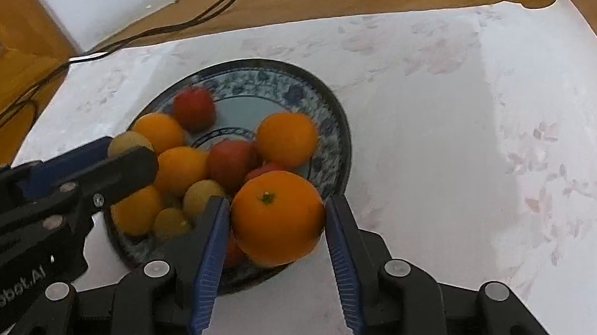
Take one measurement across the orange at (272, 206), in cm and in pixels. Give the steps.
Actual span ≈ 3.3 cm
Opposite edges: (259, 175), (296, 259)
Span in pixels = √((296 − 259)² + (259 − 175)²) = 92 px
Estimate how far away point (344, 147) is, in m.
0.187
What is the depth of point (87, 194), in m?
0.111
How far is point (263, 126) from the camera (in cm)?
19.1
